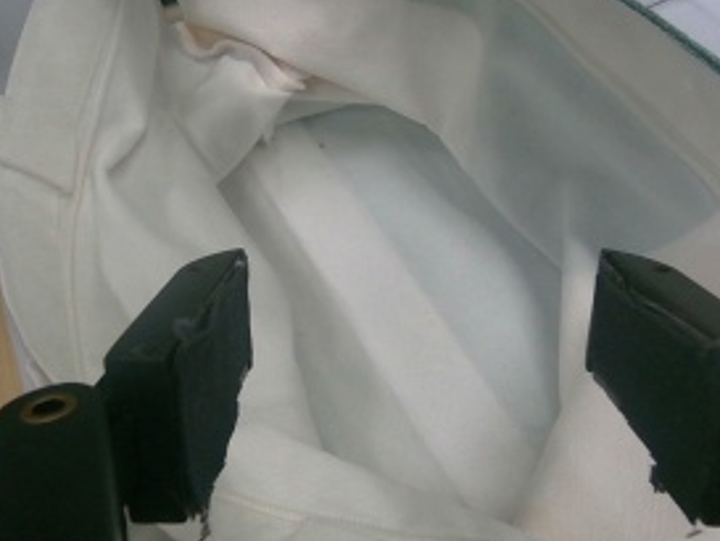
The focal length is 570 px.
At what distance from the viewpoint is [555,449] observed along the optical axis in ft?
0.586

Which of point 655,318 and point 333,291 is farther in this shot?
point 333,291

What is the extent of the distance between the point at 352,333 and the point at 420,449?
55 millimetres

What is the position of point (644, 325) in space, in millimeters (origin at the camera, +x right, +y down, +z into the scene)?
(42, 8, 83)

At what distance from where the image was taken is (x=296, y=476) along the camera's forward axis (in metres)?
0.158

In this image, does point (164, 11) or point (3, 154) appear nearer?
point (3, 154)

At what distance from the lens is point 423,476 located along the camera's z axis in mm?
212

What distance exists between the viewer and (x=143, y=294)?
19.0 centimetres

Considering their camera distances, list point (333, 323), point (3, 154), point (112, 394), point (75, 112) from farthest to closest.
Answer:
point (333, 323) > point (75, 112) > point (3, 154) > point (112, 394)

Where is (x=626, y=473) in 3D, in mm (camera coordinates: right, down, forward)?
(77, 59, 164)

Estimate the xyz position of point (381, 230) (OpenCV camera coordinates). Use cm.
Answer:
(1.0, -1.9, 27.0)

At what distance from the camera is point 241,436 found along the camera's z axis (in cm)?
16.8

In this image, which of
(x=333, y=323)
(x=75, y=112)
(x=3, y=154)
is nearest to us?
(x=3, y=154)

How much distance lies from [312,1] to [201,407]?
8.24 inches

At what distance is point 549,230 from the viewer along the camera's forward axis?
0.244m

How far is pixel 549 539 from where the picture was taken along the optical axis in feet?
0.518

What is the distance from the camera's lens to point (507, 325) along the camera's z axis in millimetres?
243

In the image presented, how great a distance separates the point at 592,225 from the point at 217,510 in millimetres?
173

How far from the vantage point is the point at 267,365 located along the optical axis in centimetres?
19.4

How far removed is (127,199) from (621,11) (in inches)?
6.91

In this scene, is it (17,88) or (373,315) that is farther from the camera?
(373,315)

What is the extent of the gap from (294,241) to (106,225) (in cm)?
9.0

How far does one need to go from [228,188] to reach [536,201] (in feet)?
0.485
